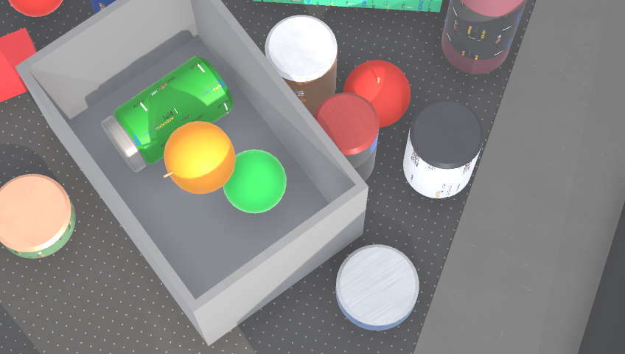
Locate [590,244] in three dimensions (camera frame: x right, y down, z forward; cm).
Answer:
(44.6, 10.8, 204.8)

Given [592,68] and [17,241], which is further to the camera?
[592,68]

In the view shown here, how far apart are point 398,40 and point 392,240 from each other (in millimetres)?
231

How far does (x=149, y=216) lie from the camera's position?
1.359 metres

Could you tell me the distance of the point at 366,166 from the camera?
1319 mm

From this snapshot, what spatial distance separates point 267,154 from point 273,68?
0.125 m

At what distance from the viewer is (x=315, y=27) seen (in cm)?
130.8

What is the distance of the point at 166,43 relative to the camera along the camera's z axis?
1.387 m

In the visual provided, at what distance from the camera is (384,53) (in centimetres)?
141.8

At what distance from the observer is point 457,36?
1.345m

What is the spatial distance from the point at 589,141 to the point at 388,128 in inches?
31.59

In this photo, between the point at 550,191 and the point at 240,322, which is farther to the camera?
the point at 550,191

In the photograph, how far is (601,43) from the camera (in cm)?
215.5

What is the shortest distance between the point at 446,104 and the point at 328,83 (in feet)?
0.430

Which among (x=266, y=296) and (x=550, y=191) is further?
(x=550, y=191)

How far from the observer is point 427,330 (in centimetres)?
200.7

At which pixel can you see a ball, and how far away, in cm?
(256, 181), 130.2 cm

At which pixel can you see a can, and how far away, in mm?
(376, 287), 1301 mm

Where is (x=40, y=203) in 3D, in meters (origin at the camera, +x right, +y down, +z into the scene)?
(-0.283, 0.027, 1.330)
